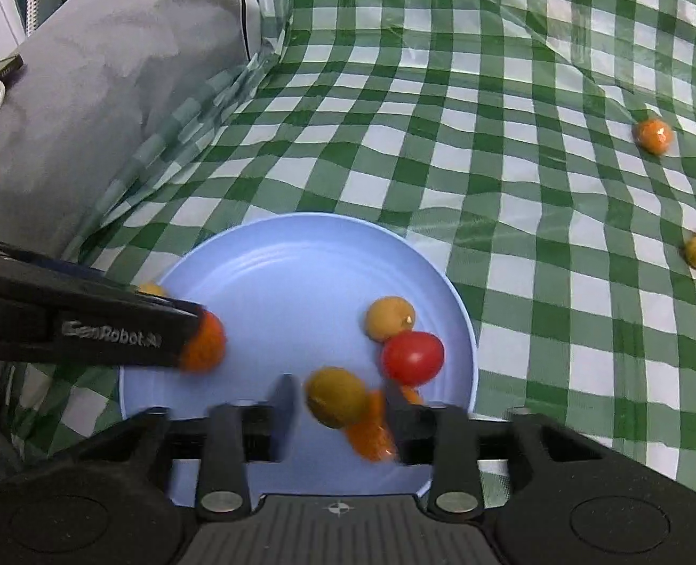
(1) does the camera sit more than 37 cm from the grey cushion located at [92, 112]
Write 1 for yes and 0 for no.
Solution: 0
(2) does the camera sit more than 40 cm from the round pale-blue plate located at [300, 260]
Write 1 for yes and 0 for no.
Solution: 0
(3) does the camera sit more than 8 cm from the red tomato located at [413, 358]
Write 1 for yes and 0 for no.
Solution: 1
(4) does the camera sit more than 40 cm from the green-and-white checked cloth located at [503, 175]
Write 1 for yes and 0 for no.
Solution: 0
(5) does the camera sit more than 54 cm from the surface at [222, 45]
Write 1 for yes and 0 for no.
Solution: 0
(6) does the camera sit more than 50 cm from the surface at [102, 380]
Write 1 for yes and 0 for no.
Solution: 0
